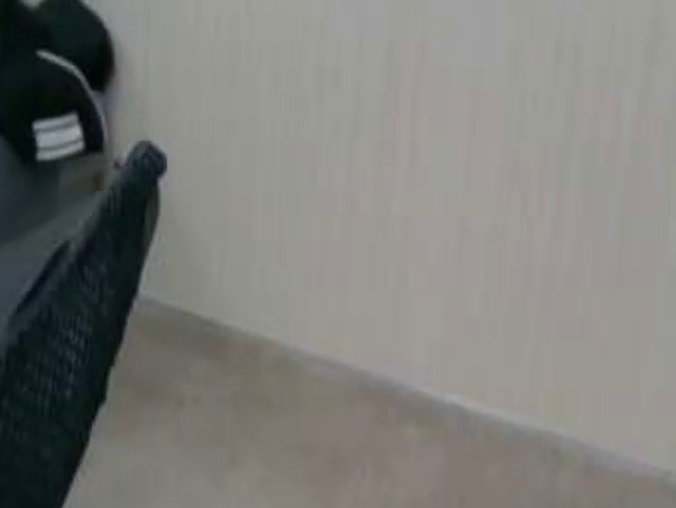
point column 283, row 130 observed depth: 4 feet.
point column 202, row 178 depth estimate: 4 feet.
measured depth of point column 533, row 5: 3 feet.
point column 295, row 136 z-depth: 4 feet.
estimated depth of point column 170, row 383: 4 feet.
